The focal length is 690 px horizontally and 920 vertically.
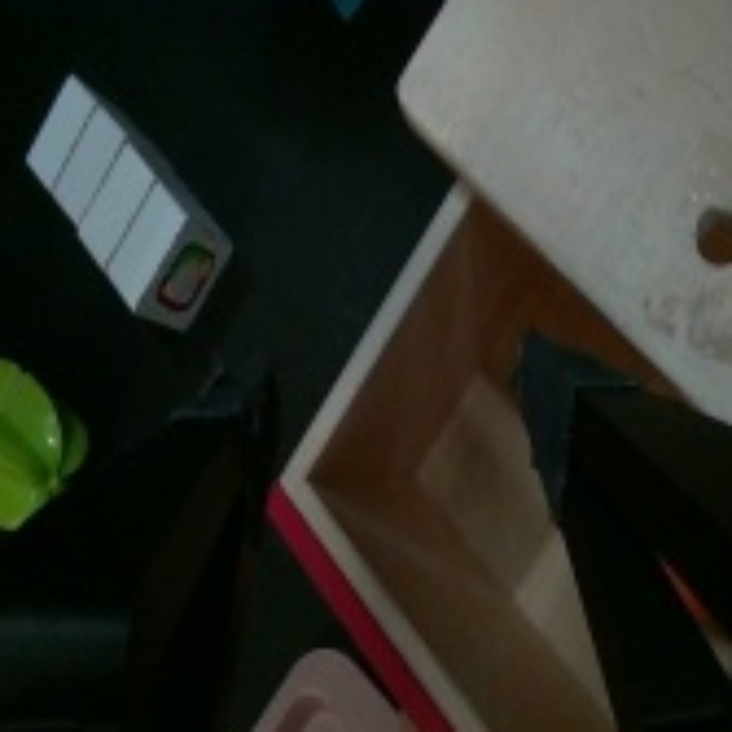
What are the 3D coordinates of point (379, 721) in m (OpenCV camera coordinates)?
(0.006, 0.111, 0.297)

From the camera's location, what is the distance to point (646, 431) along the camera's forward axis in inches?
3.96

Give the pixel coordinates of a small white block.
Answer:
(129, 199)

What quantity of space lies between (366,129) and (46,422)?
0.669 ft

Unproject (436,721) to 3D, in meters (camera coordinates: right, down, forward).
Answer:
(0.019, 0.070, 0.187)

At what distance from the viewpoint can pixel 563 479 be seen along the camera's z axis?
128 mm

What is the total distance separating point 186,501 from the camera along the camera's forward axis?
0.091m

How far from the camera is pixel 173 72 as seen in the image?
0.386m

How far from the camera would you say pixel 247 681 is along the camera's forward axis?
1.103 ft

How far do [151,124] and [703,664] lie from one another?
35.7 centimetres

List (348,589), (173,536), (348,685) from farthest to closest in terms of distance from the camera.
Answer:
(348,685), (348,589), (173,536)

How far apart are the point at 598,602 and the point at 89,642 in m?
0.080

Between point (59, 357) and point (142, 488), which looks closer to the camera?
point (142, 488)

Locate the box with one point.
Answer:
(677,89)

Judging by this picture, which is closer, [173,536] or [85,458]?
[173,536]

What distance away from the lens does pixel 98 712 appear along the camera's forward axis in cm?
7.2

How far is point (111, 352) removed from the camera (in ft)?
1.246

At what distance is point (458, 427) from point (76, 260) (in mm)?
243

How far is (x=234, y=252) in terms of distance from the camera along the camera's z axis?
35.7 cm
